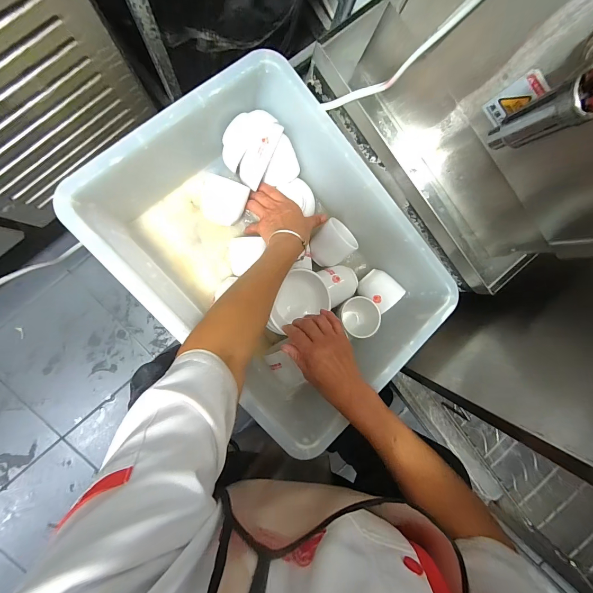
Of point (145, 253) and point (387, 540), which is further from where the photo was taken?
point (145, 253)

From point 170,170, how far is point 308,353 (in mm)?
356

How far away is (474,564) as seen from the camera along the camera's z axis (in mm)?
280

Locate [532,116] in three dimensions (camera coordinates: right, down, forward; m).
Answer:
(0.148, -0.113, 0.190)

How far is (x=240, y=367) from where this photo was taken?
1.065ft

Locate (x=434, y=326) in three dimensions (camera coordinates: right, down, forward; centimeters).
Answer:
(21.8, 4.8, 47.9)

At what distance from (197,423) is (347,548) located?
0.136m

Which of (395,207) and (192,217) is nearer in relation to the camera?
(395,207)

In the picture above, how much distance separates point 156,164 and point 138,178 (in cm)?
3.3

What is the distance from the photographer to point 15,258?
0.631 meters

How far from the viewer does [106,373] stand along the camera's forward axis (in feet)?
2.535

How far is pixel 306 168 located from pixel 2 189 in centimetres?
47.2

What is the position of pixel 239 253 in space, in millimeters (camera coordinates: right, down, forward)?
(-98, -73, 516)

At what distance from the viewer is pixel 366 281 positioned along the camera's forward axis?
0.557 m

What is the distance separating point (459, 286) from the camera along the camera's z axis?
49.5 centimetres

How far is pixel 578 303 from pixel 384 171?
0.494 m

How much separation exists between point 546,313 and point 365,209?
1.638 ft

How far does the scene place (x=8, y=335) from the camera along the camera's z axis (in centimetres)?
72.5

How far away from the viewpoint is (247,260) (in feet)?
1.697

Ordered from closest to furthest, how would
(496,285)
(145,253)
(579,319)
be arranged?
(496,285)
(145,253)
(579,319)

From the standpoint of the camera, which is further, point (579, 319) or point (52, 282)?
point (52, 282)

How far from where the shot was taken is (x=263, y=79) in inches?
17.73

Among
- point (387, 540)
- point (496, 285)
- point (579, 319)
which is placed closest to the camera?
point (387, 540)
